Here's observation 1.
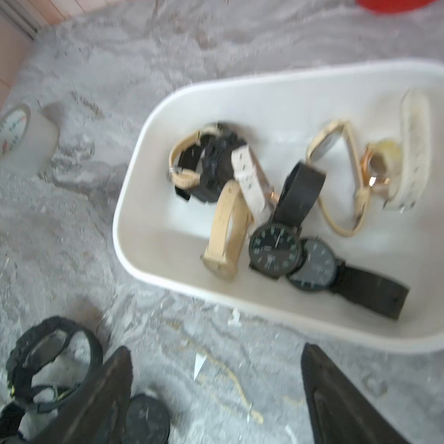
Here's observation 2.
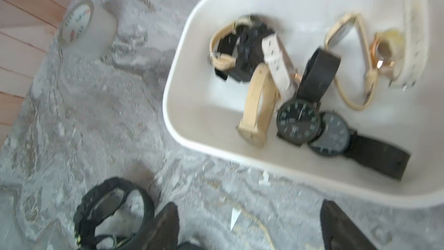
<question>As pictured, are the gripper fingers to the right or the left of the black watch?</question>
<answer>left</answer>
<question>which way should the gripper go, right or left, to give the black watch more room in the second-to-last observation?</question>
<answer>left</answer>
